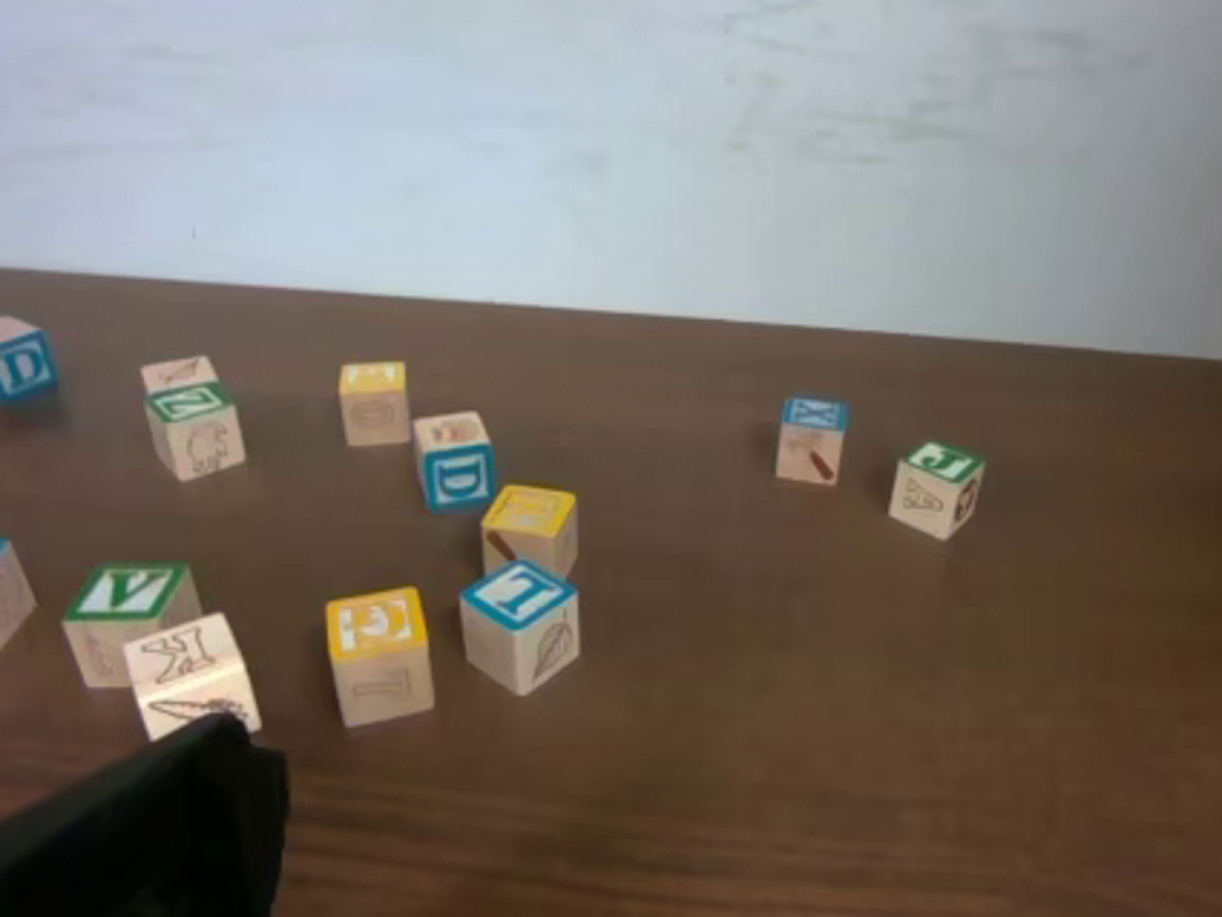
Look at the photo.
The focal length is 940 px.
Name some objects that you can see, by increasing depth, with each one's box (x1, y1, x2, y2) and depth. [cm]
- wooden alphabet block: [124, 612, 262, 742], 28.6 cm
- wooden alphabet block: [328, 586, 434, 727], 30.1 cm
- wooden alphabet block: [63, 563, 201, 687], 31.0 cm
- wooden alphabet block: [460, 561, 581, 696], 31.4 cm
- wooden alphabet block: [483, 486, 578, 578], 36.2 cm
- wooden alphabet block: [414, 411, 500, 512], 41.6 cm
- wooden alphabet block: [888, 443, 986, 540], 42.8 cm
- wooden alphabet block: [147, 382, 247, 480], 42.8 cm
- wooden alphabet block: [141, 356, 219, 397], 45.7 cm
- wooden alphabet block: [339, 362, 414, 446], 45.8 cm
- wooden alphabet block: [776, 397, 848, 486], 46.0 cm

